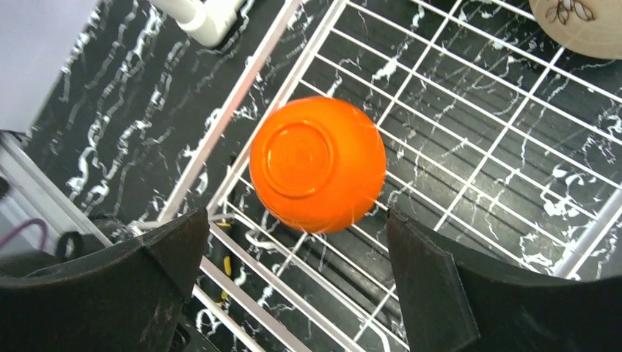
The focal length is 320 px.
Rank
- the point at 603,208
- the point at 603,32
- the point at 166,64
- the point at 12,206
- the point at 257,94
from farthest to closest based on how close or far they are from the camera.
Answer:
the point at 12,206 > the point at 166,64 > the point at 257,94 > the point at 603,208 > the point at 603,32

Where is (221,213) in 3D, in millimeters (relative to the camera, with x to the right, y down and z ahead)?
(-100, 37, 350)

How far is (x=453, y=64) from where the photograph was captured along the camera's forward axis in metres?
0.293

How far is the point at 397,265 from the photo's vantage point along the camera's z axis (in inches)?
5.12

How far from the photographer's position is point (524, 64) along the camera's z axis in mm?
276

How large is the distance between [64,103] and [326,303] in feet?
1.423

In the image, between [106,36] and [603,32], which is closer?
[603,32]

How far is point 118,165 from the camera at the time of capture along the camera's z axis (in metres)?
0.397

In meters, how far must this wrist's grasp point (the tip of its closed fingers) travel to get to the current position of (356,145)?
0.097

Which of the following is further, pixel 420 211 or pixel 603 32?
pixel 420 211

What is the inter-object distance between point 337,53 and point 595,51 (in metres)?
0.205

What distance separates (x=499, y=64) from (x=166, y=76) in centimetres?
36.0

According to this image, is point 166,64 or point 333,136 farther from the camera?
point 166,64

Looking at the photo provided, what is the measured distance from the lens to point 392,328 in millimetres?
294

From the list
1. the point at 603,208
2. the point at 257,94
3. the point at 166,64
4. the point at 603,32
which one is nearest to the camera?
the point at 603,32

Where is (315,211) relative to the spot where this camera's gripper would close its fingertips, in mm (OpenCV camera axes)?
(10, 6, 81)

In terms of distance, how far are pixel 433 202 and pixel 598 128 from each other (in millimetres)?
142

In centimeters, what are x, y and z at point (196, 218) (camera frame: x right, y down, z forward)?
(-4.9, 1.7, 13.4)

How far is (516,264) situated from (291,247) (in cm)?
20.4

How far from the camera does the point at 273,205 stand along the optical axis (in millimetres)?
240

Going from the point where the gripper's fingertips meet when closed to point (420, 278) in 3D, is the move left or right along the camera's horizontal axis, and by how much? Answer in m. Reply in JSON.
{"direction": "right", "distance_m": 0.043}

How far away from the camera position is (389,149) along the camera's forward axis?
12.02 inches

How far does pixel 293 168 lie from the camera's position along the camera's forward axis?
0.749ft

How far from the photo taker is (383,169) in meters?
0.246

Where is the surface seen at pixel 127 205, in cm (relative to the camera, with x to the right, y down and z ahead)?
(-22.7, 3.3, 38.9)

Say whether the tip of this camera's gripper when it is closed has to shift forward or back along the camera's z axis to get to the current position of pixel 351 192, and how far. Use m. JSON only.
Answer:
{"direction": "forward", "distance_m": 0.081}

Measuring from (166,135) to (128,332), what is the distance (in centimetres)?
33.3
